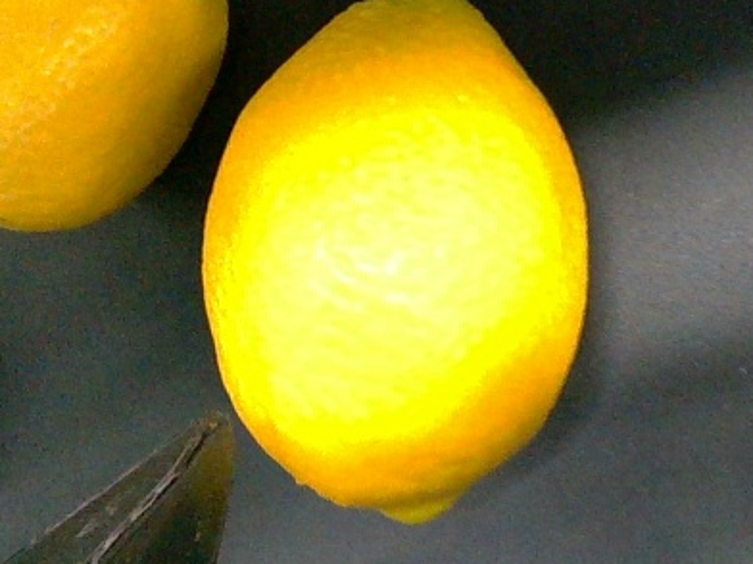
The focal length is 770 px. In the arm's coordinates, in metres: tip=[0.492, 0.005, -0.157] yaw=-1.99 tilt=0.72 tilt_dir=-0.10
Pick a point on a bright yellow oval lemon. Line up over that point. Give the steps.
Bright yellow oval lemon: pixel (392, 246)
Where the gripper would land: (608, 423)
Offset right in the picture: about -0.020 m
Offset up in the picture: about 0.026 m
Picture right, in the arm's axes = (cos(yaw), sin(yaw)) = (cos(-1.99), sin(-1.99)) = (-0.407, -0.913)
Picture up, in the arm's axes = (-sin(yaw), cos(yaw)) = (0.913, -0.407)
Move = offset right * picture right + offset up * picture up = -0.020 * (-0.407, -0.913) + 0.026 * (0.913, -0.407) = (0.032, 0.008) m
Target = tip + move = (0.492, 0.005) + (0.032, 0.008) = (0.524, 0.013) m
Distance to move = sqrt(0.032^2 + 0.008^2) = 0.033 m
Lined up to begin with (within 0.02 m)? 0.033 >= 0.02, so no
